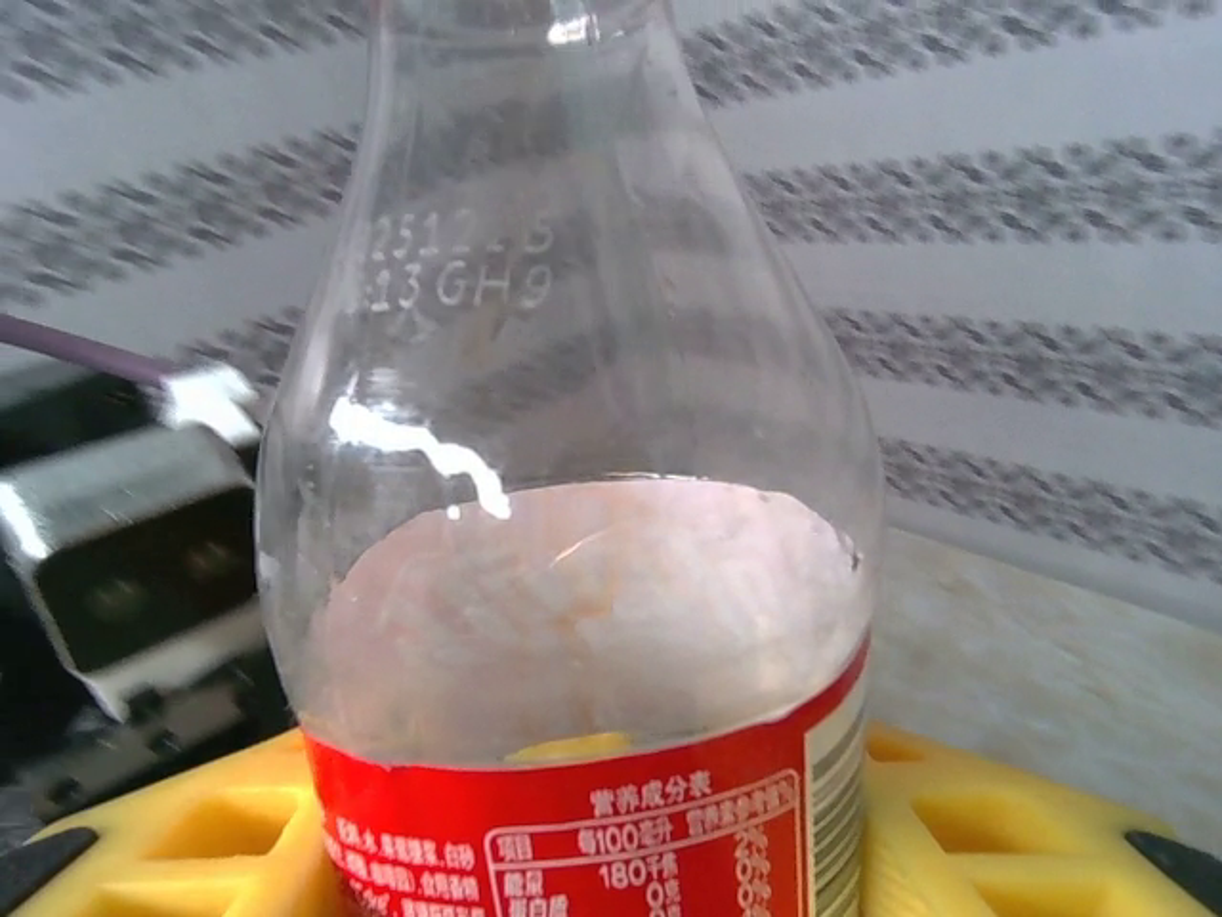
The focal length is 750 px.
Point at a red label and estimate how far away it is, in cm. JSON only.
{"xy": [736, 822], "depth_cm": 5.6}
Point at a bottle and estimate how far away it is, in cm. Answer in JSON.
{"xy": [617, 677], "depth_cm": 5.8}
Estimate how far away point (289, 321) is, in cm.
69.3
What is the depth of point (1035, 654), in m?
0.608
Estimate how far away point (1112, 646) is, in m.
0.596
